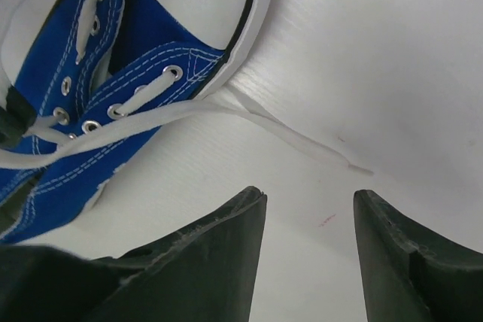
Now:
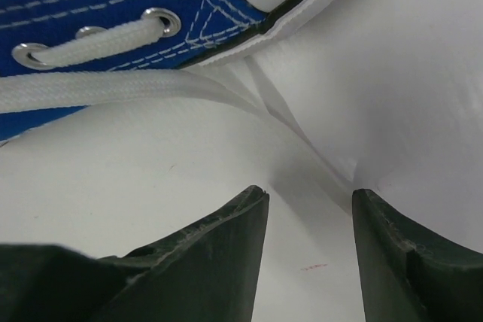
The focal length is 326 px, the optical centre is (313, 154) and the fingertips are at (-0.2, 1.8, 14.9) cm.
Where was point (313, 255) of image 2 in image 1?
[326, 207]
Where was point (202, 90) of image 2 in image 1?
[206, 108]
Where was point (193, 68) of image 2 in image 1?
[197, 97]
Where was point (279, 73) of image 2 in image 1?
[249, 88]
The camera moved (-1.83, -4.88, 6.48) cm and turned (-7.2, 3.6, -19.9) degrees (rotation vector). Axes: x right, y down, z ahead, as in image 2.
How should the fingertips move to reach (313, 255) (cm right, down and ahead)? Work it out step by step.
Same point in image 1: (326, 207)
Lens distortion: small
Corrected for the turn = (326, 207) rotated by (7.2, -3.6, 19.9) degrees = (294, 164)
Shift in y = 164 - 255 = -91 px
Pixels from centre = 164 - 154 = 10 px
Depth = (focal length * move down - pixels from centre * move ahead) / shift = (326 * (-4.88) - 10 * 6.48) / (-91) = (-1590.88 - 64.8) / (-91) = -1655.68 / (-91) = 18.2 cm
Right of the camera = (x - centre x) * depth / focal length = (313 - 313) * 18.2 / 326 = 0.0 cm
Down from the camera = (y - centre y) * depth / focal length = (255 - 154) * 18.2 / 326 = 5.6 cm
From the fingertips = (right, down, depth) - fingertips = (0.0, 5.6, 18.2) - (-0.2, 1.8, 14.9) = (0.2, 3.8, 3.3) cm
Would closing now pinch that exact spot? no
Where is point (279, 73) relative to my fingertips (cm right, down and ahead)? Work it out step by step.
Same point in image 1: (249, 88)
Lens distortion: small
Corrected for the turn = (249, 88) rotated by (7.2, -3.6, 19.9) degrees = (260, 21)
Shift in y = 21 - 73 = -52 px
Pixels from centre = 21 - 154 = -133 px
Depth = (focal length * move down - pixels from centre * move ahead) / shift = (326 * (-4.88) - (-133) * 6.48) / (-52) = (-1590.88 - (-861.84)) / (-52) = -729.04 / (-52) = 14.0 cm
Right of the camera = (x - centre x) * depth / focal length = (279 - 313) * 14.0 / 326 = -1.5 cm
Down from the camera = (y - centre y) * depth / focal length = (73 - 154) * 14.0 / 326 = -3.5 cm
From the fingertips = (right, down, depth) - fingertips = (-1.5, -3.5, 14.0) - (-0.2, 1.8, 14.9) = (-1.3, -5.3, -0.9) cm
Would closing now pinch that exact spot? no
